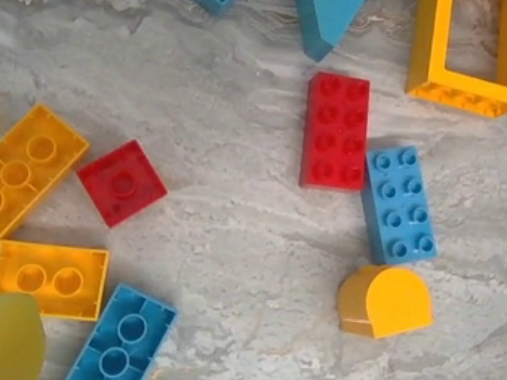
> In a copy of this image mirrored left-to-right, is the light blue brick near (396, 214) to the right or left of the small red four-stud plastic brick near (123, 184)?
Left
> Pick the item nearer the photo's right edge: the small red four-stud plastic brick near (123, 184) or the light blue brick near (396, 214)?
The light blue brick
